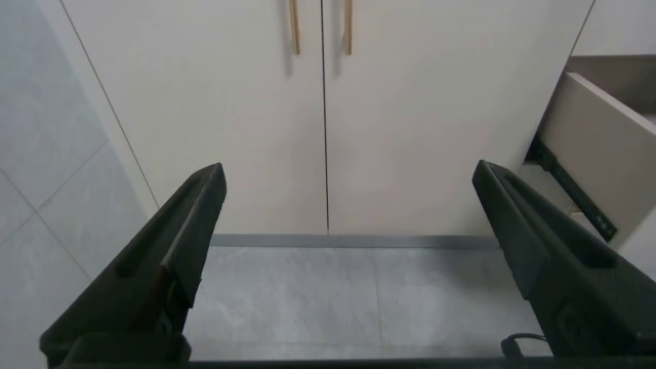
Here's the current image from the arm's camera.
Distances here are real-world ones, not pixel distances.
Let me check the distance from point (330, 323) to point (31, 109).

~28.0 inches

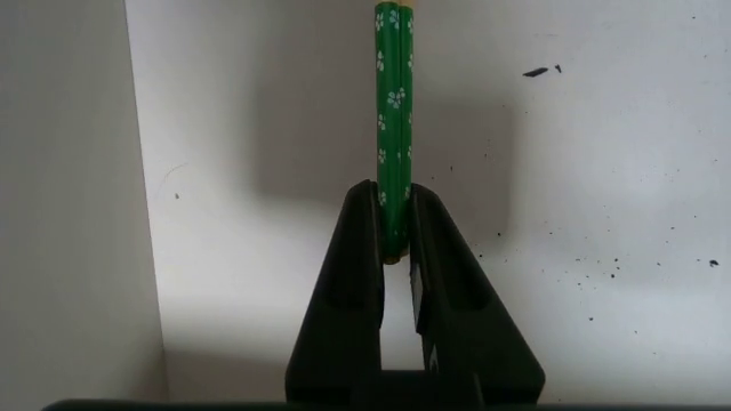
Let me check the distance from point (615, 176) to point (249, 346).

~6.4 inches

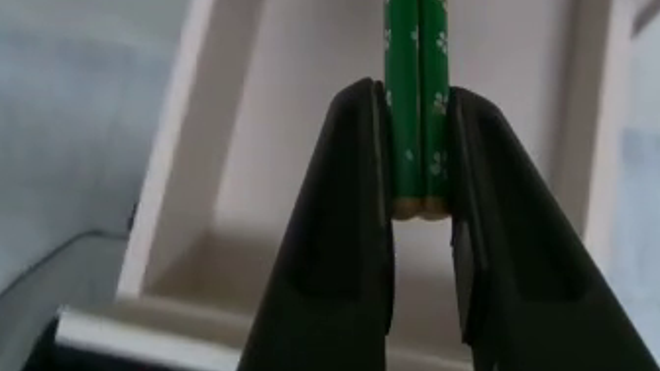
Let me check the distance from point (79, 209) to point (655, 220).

~36.7 inches

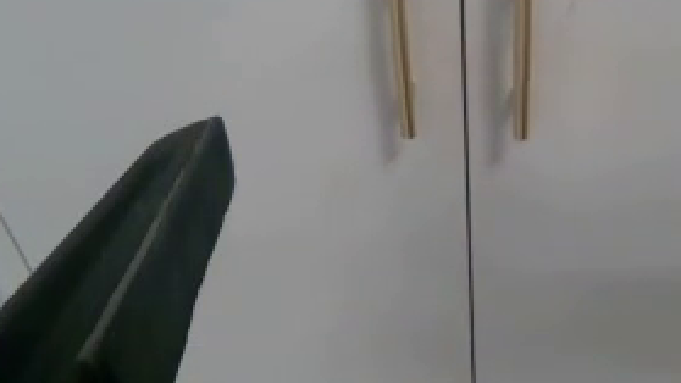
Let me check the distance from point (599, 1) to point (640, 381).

~17.9 inches

